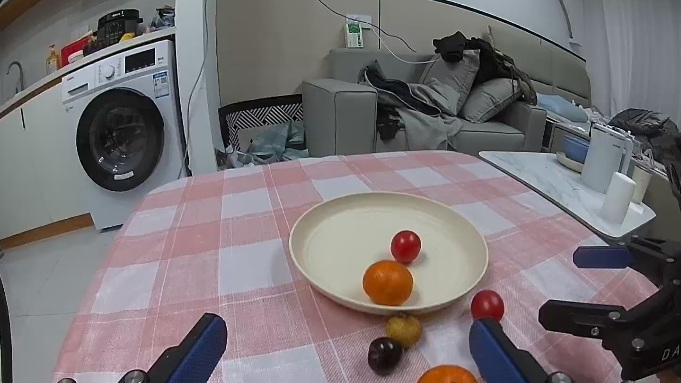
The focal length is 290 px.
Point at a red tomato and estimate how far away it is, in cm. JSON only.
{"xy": [406, 245], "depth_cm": 32.4}
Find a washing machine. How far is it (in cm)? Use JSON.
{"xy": [123, 125], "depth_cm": 112.6}
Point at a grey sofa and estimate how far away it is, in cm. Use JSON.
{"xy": [340, 118], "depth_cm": 139.1}
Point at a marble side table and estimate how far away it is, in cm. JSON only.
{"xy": [544, 177], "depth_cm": 93.3}
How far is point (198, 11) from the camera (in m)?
1.022
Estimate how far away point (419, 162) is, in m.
0.647
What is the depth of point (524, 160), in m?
1.098
